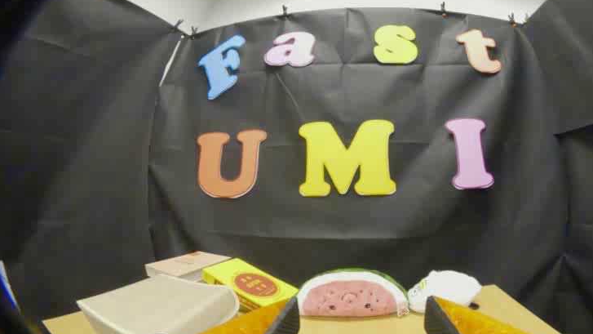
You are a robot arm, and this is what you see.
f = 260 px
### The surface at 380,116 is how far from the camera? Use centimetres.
95.8 centimetres

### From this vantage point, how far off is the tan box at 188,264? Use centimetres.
76.8 centimetres

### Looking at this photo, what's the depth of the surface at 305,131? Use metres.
1.034 metres

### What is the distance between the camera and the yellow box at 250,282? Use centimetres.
69.0 centimetres

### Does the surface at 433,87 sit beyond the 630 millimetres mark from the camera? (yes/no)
Yes

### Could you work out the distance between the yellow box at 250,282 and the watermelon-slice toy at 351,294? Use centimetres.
30.1 centimetres

